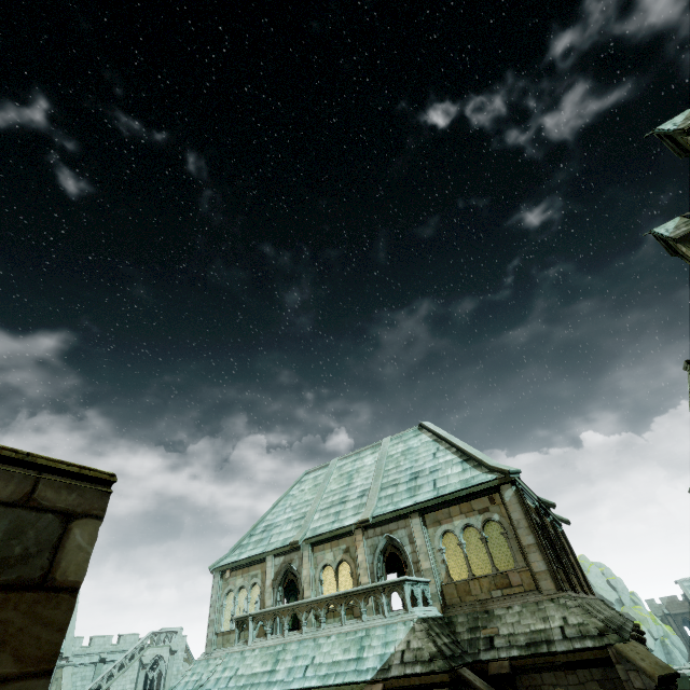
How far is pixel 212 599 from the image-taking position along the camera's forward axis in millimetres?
20219

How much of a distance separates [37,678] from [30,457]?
1229mm

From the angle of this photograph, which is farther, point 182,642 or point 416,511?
point 182,642

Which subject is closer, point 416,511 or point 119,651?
point 416,511

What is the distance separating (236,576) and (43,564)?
881 inches

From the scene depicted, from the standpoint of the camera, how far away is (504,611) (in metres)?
12.4

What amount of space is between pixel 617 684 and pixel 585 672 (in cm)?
73

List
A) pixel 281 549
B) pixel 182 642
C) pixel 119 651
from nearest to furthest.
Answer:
1. pixel 281 549
2. pixel 119 651
3. pixel 182 642

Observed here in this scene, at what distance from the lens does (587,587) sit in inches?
810

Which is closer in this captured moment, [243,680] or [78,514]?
[78,514]

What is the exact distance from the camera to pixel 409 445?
21.5 meters

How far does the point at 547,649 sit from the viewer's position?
421 inches

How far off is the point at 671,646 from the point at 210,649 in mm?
73736

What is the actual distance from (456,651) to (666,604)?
77.3m

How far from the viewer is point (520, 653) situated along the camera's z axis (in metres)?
11.0

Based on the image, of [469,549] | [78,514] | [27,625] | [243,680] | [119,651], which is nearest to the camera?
[27,625]

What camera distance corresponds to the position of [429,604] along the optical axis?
45.0 ft

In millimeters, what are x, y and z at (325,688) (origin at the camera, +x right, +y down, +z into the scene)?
(-669, 11516, 11570)

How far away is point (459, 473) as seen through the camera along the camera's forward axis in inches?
655

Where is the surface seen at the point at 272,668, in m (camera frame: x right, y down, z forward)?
(-2.82, 12.57, 13.38)

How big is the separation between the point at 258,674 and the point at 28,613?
53.4ft

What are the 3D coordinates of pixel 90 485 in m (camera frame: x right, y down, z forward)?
(-1.86, 1.03, 2.52)

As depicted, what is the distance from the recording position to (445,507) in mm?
15578
